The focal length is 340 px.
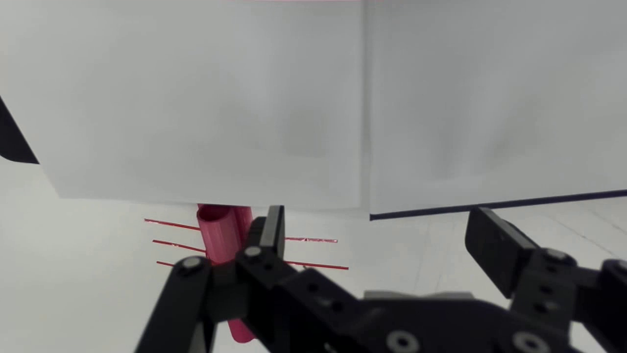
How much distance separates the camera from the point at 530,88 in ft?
0.598

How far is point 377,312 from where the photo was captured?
80 millimetres

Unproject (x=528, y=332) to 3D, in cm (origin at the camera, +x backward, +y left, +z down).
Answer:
(-7.2, -4.7, 3.4)

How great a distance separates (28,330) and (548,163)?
61.2 cm

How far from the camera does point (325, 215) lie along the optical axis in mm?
257

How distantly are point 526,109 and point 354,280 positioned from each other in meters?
0.184

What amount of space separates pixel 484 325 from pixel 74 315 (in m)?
0.477

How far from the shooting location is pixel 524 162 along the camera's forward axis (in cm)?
20.6

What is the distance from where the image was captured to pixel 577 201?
0.217 metres

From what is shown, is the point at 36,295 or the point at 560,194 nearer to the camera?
the point at 560,194

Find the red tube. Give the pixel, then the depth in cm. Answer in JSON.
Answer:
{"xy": [221, 238], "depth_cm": 25.1}

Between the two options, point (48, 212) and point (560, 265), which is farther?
point (48, 212)

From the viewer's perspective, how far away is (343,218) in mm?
256

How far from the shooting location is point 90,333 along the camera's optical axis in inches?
16.67

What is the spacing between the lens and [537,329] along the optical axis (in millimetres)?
73

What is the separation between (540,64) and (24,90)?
28.2 centimetres

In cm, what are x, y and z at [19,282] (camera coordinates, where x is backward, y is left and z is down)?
(-38.2, 32.9, 12.1)

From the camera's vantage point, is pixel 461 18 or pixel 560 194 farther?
pixel 560 194
